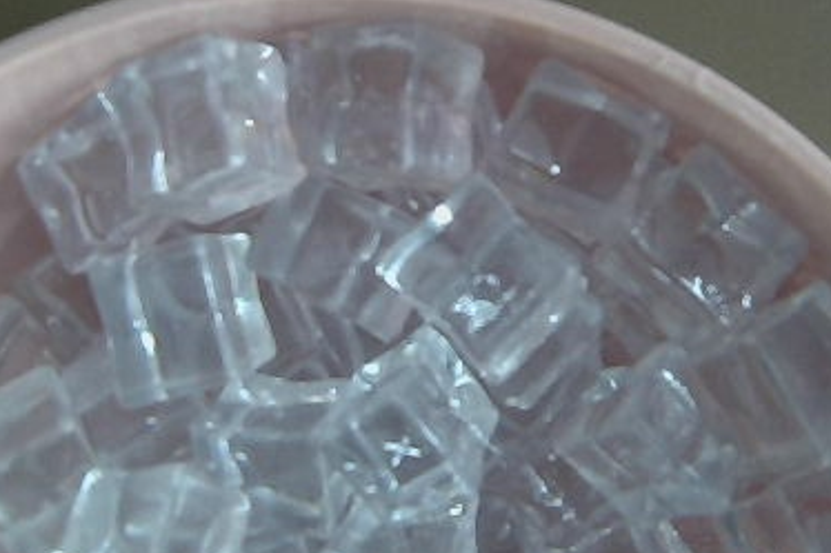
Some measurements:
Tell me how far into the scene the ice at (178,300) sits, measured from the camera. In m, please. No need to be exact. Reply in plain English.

The depth of the ice at (178,300) is 0.17 m.

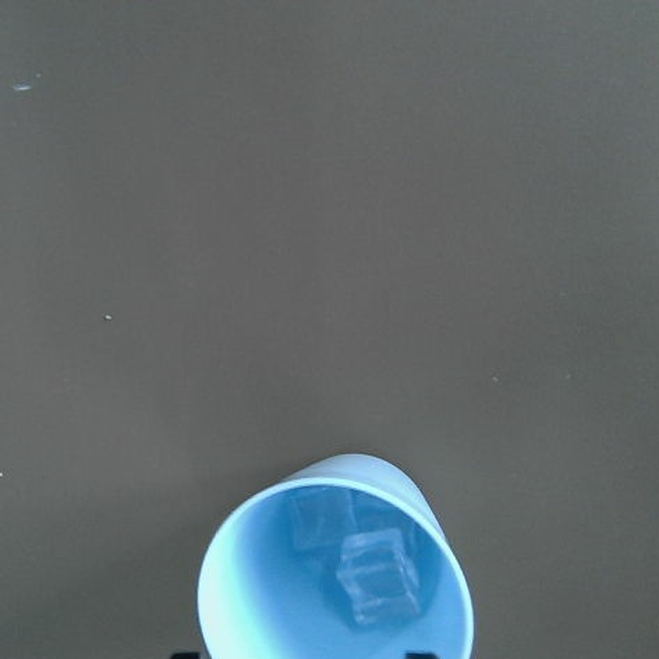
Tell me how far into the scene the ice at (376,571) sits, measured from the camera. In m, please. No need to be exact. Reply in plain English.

The depth of the ice at (376,571) is 0.26 m.

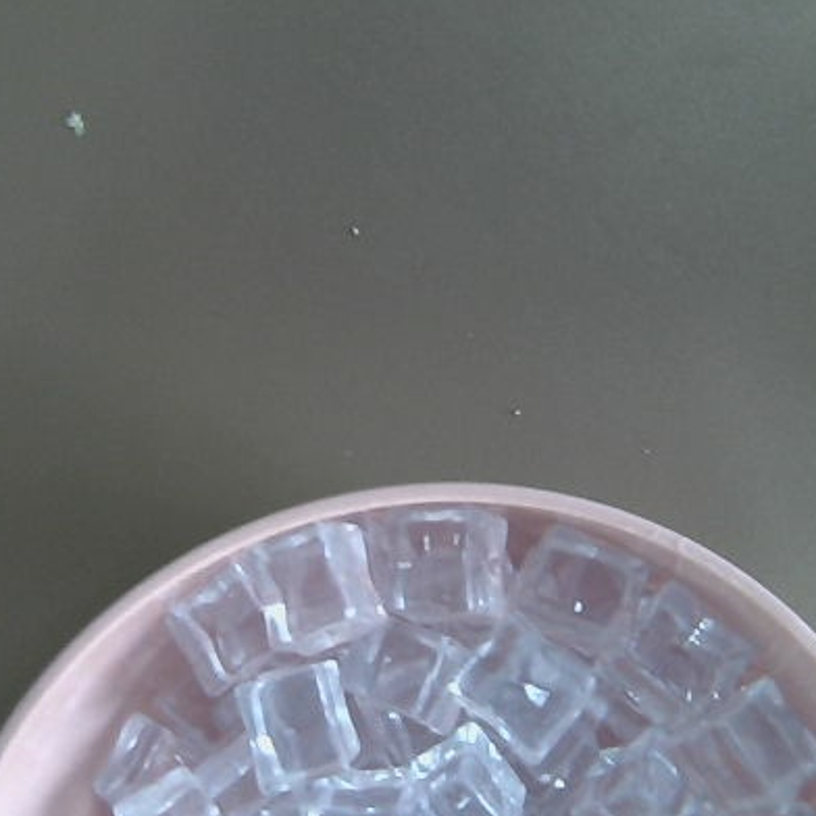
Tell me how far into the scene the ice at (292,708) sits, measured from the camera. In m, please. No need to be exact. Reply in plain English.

The depth of the ice at (292,708) is 0.21 m.

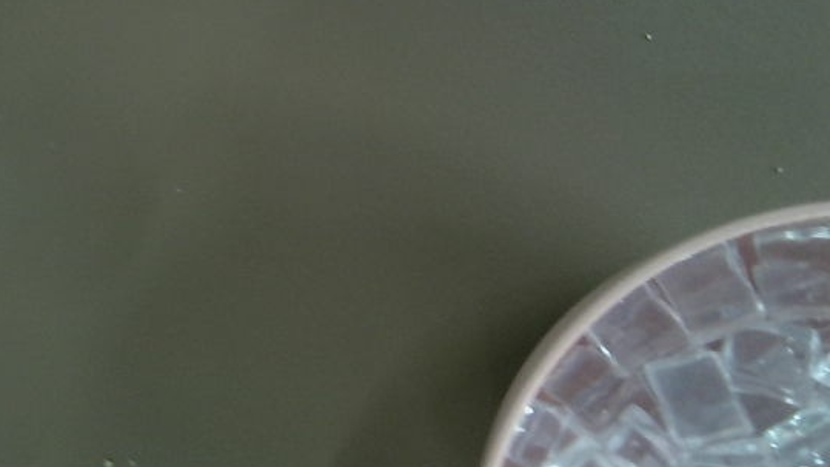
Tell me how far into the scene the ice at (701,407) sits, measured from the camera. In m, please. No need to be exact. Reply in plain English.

The depth of the ice at (701,407) is 0.21 m.

